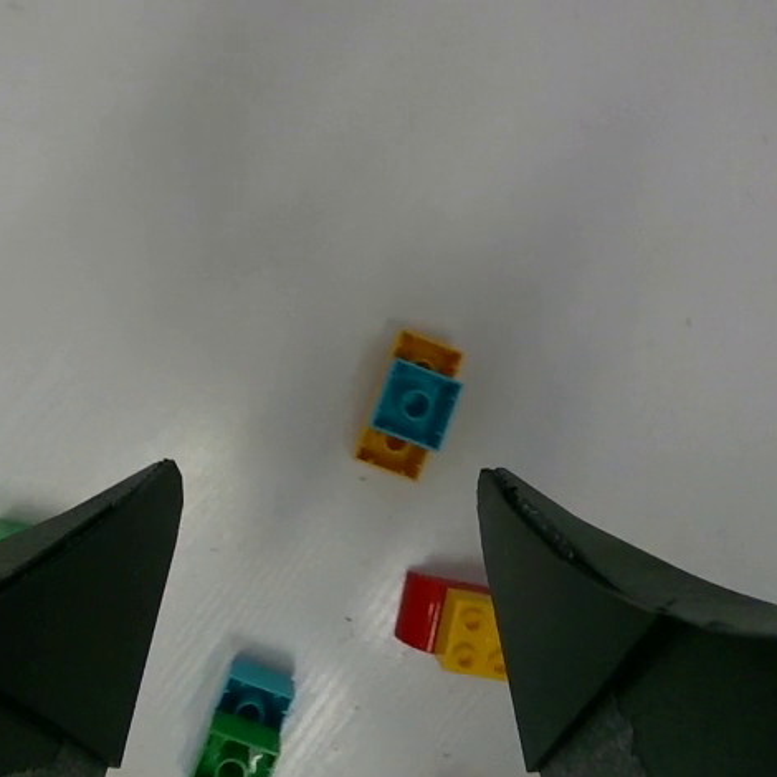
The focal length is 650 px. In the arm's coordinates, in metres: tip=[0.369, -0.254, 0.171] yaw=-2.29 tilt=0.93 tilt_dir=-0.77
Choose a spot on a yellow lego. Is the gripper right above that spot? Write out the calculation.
Yellow lego: pixel (467, 648)
Spot straight below the gripper: (318, 454)
Offset right in the picture ≈ 0.064 m
Offset up in the picture ≈ -0.081 m
Picture right, in the arm's axes = (cos(yaw), sin(yaw)) = (cos(-2.29), sin(-2.29)) = (-0.659, -0.752)
Picture up, in the arm's axes = (-sin(yaw), cos(yaw)) = (0.752, -0.659)
Move = offset right * picture right + offset up * picture up = 0.064 * (-0.659, -0.752) + (-0.081) * (0.752, -0.659) = (-0.103, 0.005) m
Goal = tip + move = (0.369, -0.254) + (-0.103, 0.005) = (0.266, -0.249) m
Distance to move = sqrt((-0.103)^2 + 0.005^2) = 0.103 m
Lined up (within 0.02 m)? 0.103 >= 0.02, so no
